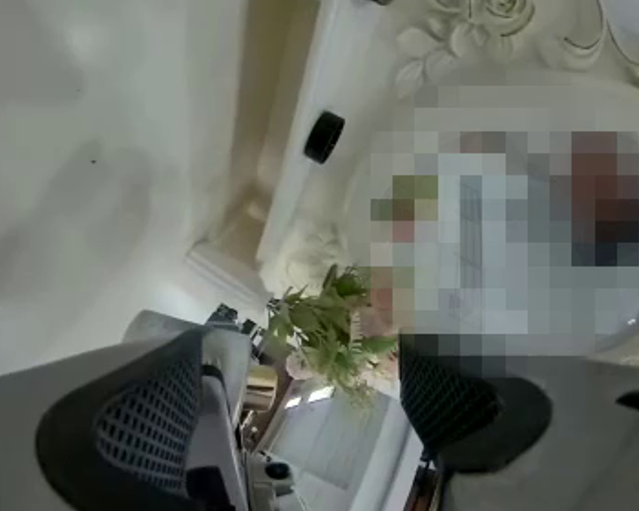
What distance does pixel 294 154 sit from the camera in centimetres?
23.7

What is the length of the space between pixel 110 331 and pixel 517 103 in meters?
0.51

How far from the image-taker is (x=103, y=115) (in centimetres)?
12.5

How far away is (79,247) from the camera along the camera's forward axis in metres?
0.17

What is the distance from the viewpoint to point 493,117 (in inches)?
9.31

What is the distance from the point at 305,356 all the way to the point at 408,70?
15.36 inches

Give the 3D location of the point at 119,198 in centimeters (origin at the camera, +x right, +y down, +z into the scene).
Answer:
(-15.8, -4.0, 18.3)

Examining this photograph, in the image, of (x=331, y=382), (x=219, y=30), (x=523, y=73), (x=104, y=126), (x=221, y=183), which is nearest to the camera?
(x=104, y=126)

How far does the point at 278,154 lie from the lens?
387 mm

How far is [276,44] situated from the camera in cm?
24.5

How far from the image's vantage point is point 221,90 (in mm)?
219

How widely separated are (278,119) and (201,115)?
0.15 meters

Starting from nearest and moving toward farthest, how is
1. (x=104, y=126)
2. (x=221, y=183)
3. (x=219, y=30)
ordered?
1. (x=104, y=126)
2. (x=219, y=30)
3. (x=221, y=183)

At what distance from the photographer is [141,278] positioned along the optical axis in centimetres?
28.8

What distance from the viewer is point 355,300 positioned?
1.046 ft

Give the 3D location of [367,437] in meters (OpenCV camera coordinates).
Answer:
(0.548, 2.026, 2.891)

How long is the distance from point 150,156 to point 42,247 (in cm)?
10.7

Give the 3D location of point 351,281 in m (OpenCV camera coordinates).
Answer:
(0.038, 0.032, 0.333)

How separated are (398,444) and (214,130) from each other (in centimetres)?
336.0

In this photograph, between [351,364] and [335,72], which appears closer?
[335,72]

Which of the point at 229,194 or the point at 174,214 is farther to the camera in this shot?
the point at 229,194

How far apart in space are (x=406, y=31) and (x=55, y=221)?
13.43 inches

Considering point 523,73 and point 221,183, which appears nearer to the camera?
point 523,73
